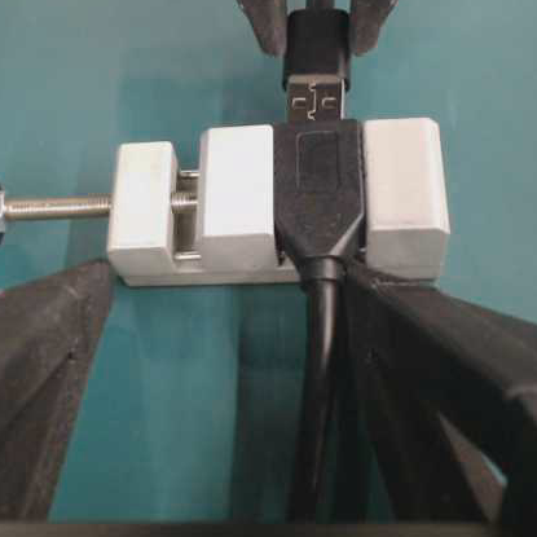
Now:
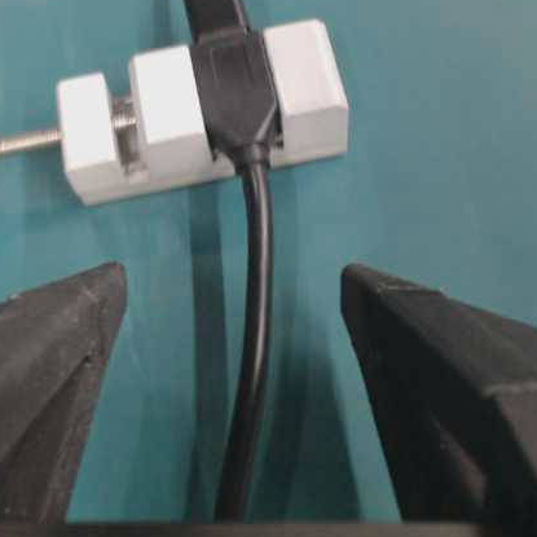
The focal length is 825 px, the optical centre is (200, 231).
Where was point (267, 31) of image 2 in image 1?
moved
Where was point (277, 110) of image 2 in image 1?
moved
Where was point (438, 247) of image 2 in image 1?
out of view
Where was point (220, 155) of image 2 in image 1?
moved
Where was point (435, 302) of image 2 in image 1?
on the gripper
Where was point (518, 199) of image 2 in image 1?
out of view
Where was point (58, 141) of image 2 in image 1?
moved
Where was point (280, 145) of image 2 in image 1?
moved
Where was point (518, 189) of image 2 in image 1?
out of view
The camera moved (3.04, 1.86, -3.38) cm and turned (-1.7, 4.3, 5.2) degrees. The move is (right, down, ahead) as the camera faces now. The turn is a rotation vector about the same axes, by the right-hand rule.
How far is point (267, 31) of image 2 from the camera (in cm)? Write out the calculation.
In image 1: it moved, so can't triangulate
Estimated depth ≈ 17.2 cm
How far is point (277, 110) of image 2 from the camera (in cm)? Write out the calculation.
In image 1: it moved, so can't triangulate
Estimated depth ≈ 16.3 cm
